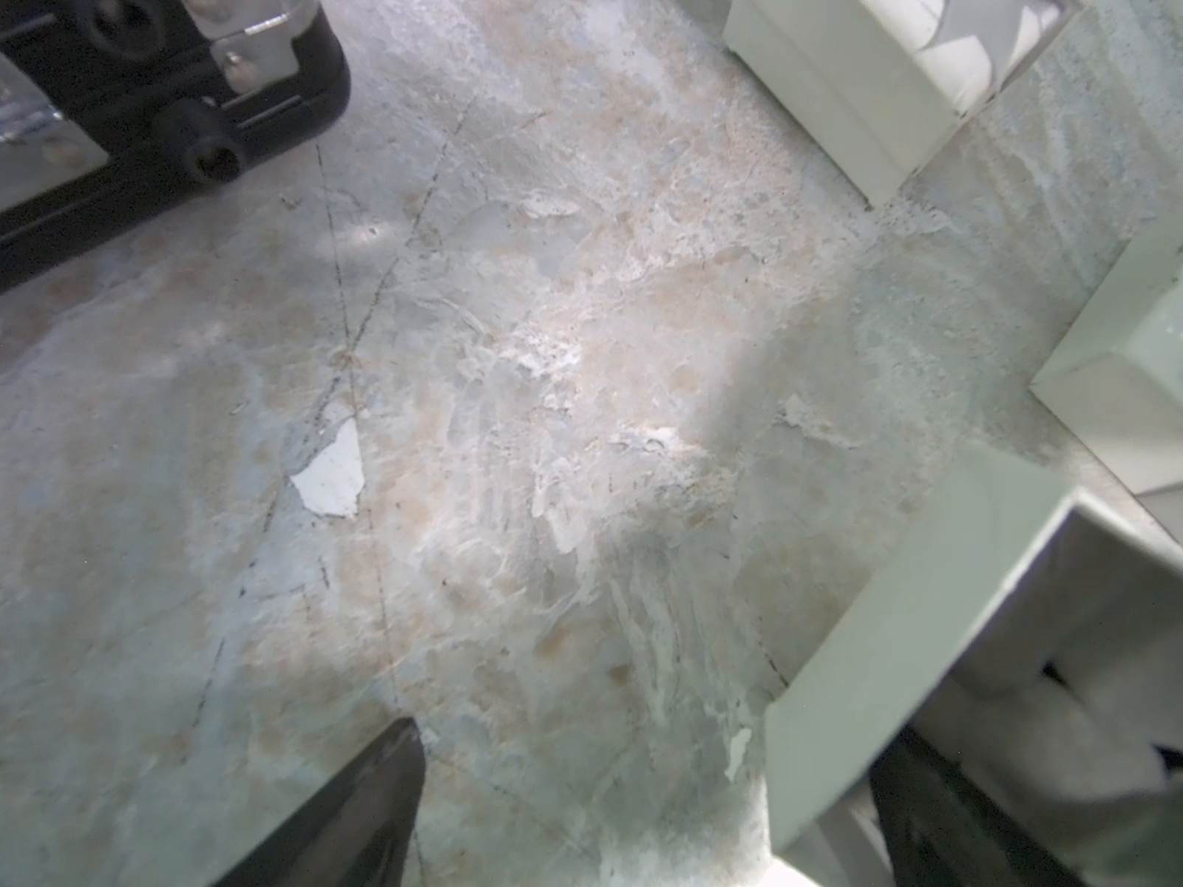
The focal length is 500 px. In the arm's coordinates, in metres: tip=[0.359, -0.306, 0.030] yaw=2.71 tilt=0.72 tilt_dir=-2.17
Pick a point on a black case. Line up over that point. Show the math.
Black case: at (135, 103)
Where the gripper would land: (634, 706)
Gap right in the picture ≈ -0.101 m
Gap up in the picture ≈ 0.111 m
Picture right, in the arm's axes = (cos(yaw), sin(yaw)) = (cos(2.71), sin(2.71)) = (-0.908, 0.418)
Picture up, in the arm's axes = (-sin(yaw), cos(yaw)) = (-0.418, -0.908)
Move = gap right × picture right + gap up × picture up = -0.101 × (-0.908, 0.418) + 0.111 × (-0.418, -0.908) = (0.045, -0.143) m
Target = tip + move = (0.359, -0.306) + (0.045, -0.143) = (0.404, -0.449) m
Distance to move = √(0.045² + (-0.143)²) = 0.150 m
Already lined up (within 0.02 m)? 0.150 ≥ 0.02, so no
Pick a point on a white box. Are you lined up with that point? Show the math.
White box: at (880, 90)
Where the gripper would land: (634, 706)
Gap right in the picture ≈ 0.063 m
Gap up in the picture ≈ 0.146 m
Picture right, in the arm's axes = (cos(yaw), sin(yaw)) = (cos(2.71), sin(2.71)) = (-0.908, 0.418)
Picture up, in the arm's axes = (-sin(yaw), cos(yaw)) = (-0.418, -0.908)
Move = gap right × picture right + gap up × picture up = 0.063 × (-0.908, 0.418) + 0.146 × (-0.418, -0.908) = (-0.118, -0.106) m
Target = tip + move = (0.359, -0.306) + (-0.118, -0.106) = (0.241, -0.412) m
Distance to move = √((-0.118)² + (-0.106)²) = 0.159 m
Lined up (within 0.02 m)? 0.159 ≥ 0.02, so no
